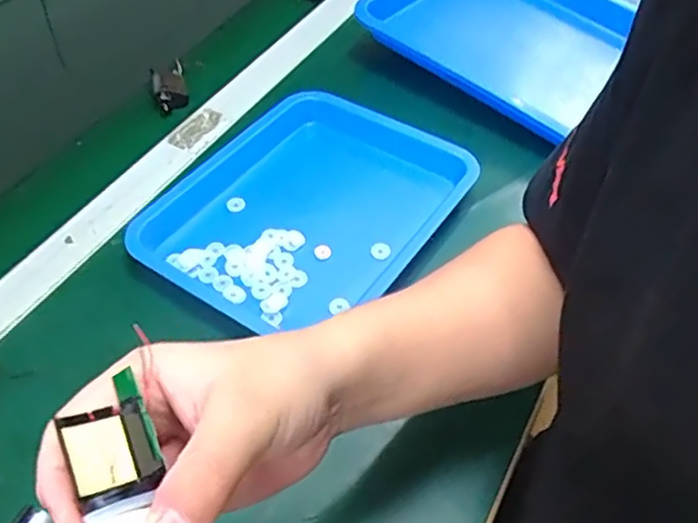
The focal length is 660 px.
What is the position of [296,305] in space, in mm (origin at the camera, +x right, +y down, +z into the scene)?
(-45, 37, 554)

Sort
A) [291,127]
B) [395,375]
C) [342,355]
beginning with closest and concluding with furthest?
[342,355] → [395,375] → [291,127]

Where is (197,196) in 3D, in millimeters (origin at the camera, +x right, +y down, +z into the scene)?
(-142, -60, 614)

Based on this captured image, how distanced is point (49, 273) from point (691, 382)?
1.669ft

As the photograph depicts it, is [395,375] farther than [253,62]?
No

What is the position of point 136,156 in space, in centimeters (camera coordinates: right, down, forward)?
(-22.4, -11.0, 68.9)

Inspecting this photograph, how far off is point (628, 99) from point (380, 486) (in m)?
0.301

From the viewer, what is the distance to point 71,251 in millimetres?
588

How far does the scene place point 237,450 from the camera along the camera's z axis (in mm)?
238

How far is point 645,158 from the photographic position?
0.916 feet

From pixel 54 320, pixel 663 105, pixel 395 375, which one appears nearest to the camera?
pixel 663 105

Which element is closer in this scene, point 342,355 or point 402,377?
point 342,355

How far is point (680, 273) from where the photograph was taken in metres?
0.257

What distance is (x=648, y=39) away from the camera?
0.276 metres

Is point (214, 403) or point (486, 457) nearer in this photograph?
point (214, 403)

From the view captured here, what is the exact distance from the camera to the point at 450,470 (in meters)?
0.467

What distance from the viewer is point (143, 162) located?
67.0cm

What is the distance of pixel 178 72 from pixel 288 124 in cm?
18.4

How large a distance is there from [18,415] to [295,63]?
517mm

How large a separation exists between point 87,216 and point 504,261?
1.293ft

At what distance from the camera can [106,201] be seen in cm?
62.7

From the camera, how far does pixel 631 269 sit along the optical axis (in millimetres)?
286

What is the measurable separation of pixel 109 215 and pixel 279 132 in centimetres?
19.0
